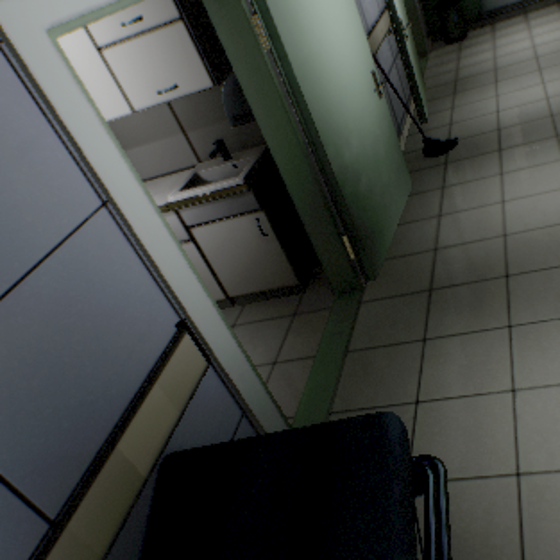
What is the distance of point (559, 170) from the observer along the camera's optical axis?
4.23 m

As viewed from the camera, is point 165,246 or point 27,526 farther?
point 165,246

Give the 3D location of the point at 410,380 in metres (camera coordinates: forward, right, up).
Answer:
(3.04, 0.73, -0.55)

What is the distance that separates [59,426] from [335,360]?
2021 millimetres

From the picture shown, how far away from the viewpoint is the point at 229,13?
3168 mm

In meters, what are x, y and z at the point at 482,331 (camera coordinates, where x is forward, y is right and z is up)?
(3.10, 1.16, -0.30)

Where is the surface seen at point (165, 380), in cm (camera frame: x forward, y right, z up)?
(194, -35, -33)

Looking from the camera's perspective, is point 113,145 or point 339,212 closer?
point 113,145

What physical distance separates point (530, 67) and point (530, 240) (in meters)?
3.84

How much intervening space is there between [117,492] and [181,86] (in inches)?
108

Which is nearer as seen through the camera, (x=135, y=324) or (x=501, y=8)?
(x=135, y=324)

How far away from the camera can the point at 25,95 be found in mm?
1777

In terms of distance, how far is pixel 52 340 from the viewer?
167 cm

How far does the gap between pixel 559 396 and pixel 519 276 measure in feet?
3.47

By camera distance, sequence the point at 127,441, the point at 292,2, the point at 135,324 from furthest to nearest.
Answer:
the point at 292,2 → the point at 135,324 → the point at 127,441

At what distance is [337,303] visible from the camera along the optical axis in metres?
3.94

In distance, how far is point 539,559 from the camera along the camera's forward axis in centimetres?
194

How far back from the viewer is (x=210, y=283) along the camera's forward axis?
4444mm

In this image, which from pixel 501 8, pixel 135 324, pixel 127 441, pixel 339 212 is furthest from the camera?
pixel 501 8

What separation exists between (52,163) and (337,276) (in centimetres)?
240

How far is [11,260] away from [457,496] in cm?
187

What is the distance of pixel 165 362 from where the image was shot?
1.96m

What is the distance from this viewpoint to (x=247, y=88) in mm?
3372
